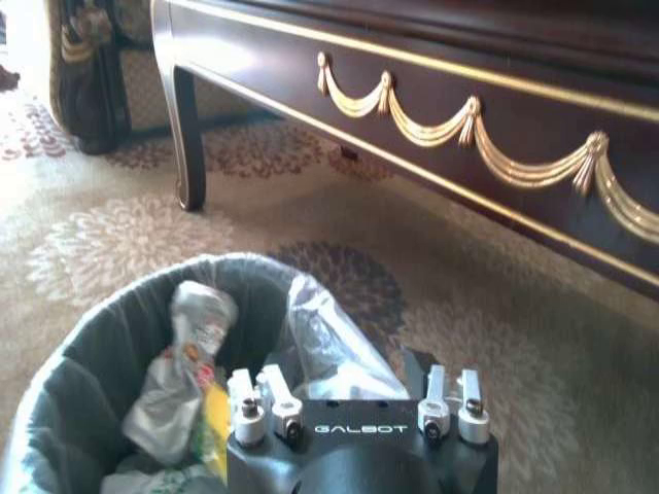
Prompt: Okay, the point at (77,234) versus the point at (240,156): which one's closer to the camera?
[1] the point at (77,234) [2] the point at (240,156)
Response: [1]

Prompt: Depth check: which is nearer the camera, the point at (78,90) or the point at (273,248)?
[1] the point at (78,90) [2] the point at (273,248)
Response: [2]

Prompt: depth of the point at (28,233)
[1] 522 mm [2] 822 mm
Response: [2]

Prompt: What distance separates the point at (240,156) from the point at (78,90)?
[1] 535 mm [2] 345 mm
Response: [1]

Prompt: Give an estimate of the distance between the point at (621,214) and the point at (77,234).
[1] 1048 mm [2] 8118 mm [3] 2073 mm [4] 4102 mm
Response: [1]

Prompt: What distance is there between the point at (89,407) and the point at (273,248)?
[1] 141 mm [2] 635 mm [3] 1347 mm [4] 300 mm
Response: [2]

